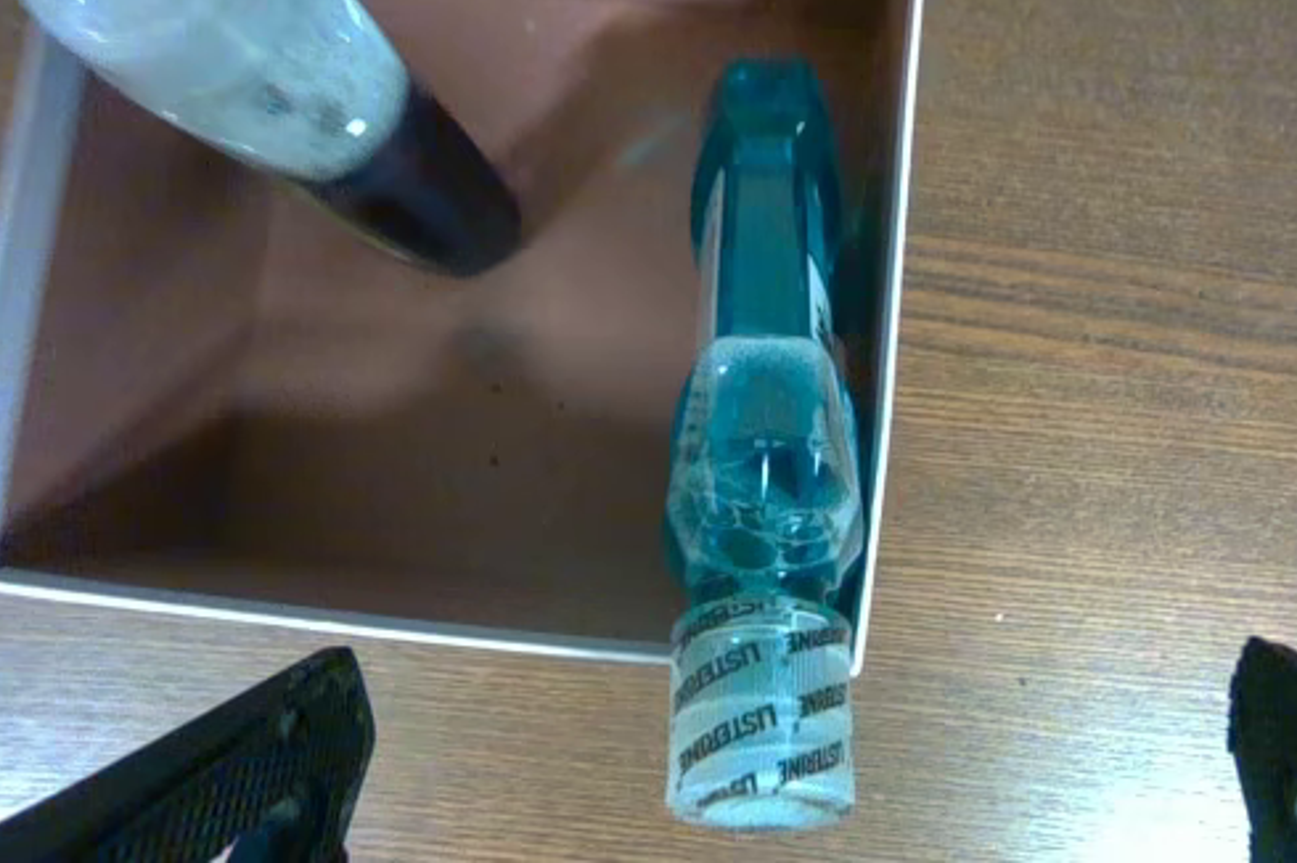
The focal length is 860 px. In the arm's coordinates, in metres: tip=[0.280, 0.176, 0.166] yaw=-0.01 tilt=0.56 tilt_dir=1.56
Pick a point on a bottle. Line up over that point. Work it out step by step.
Bottle: pixel (202, 11)
Spot straight below the gripper: (767, 629)
Error right in the image ≈ -0.104 m
Error up in the image ≈ 0.109 m
Image right, in the arm's axes = (cos(yaw), sin(yaw)) = (cos(-0.01), sin(-0.01)) = (1.000, -0.010)
Image up, in the arm's axes = (-sin(yaw), cos(yaw)) = (0.010, 1.000)
Move = error right × image right + error up × image up = -0.104 × (1.000, -0.010) + 0.109 × (0.010, 1.000) = (-0.103, 0.110) m
Goal = tip + move = (0.280, 0.176) + (-0.103, 0.110) = (0.177, 0.286) m
Distance to move = √((-0.103)² + 0.110²) = 0.151 m
Lined up already (within 0.02 m)? 0.151 ≥ 0.02, so no
